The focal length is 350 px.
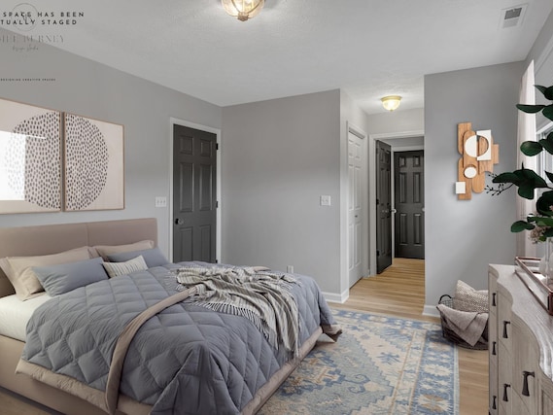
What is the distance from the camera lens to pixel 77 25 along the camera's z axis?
8.62 feet

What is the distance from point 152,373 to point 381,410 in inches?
52.8

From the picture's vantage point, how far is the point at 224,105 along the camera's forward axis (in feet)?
15.9

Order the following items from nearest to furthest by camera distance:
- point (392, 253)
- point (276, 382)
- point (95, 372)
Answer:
point (95, 372), point (276, 382), point (392, 253)

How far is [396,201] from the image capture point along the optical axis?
7154mm

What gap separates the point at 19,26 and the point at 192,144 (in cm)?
210

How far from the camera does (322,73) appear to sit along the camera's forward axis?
11.8 feet

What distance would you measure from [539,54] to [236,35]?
7.88ft

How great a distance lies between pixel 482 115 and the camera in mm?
3405

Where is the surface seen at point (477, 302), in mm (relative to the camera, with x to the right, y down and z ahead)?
(1793, 848, 3067)

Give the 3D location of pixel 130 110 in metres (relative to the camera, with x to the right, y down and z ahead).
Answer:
(-1.53, -1.02, 3.64)

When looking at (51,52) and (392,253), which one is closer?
(51,52)

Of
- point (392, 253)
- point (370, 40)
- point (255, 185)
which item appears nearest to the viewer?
point (370, 40)

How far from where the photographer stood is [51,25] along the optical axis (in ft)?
8.62

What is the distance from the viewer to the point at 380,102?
4.63 metres

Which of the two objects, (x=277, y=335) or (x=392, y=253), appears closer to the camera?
(x=277, y=335)

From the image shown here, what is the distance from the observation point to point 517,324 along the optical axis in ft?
3.82

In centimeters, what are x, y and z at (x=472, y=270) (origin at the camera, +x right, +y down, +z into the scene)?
(199, 64, 348)

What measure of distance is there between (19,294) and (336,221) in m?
3.08

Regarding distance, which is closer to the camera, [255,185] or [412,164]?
[255,185]

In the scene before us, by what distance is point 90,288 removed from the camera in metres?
2.33

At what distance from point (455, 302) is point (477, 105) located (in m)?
1.94

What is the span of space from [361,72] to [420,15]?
3.71 feet
